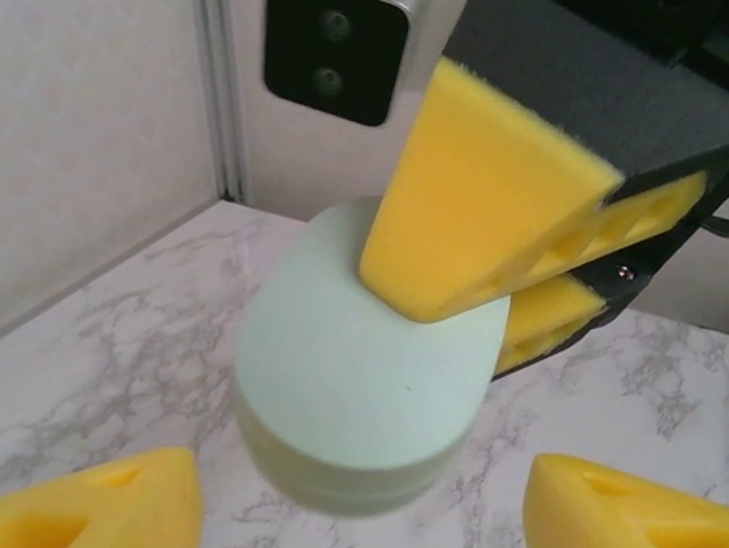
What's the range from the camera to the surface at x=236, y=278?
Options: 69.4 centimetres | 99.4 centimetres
69.4 centimetres
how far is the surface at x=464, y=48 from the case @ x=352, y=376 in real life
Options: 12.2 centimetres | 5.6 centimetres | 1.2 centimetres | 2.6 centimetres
5.6 centimetres
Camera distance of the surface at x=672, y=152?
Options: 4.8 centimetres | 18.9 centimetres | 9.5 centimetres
9.5 centimetres
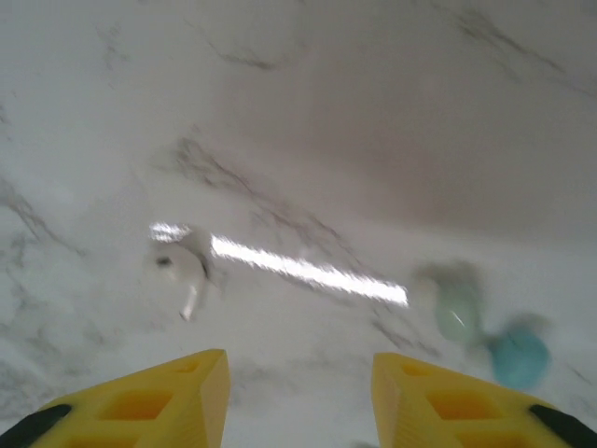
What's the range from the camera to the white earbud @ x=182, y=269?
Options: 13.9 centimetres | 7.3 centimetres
13.9 centimetres
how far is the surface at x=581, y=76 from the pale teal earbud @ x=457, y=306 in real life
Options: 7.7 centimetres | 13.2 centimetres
7.7 centimetres
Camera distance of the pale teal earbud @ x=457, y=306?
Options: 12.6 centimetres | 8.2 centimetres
12.6 centimetres
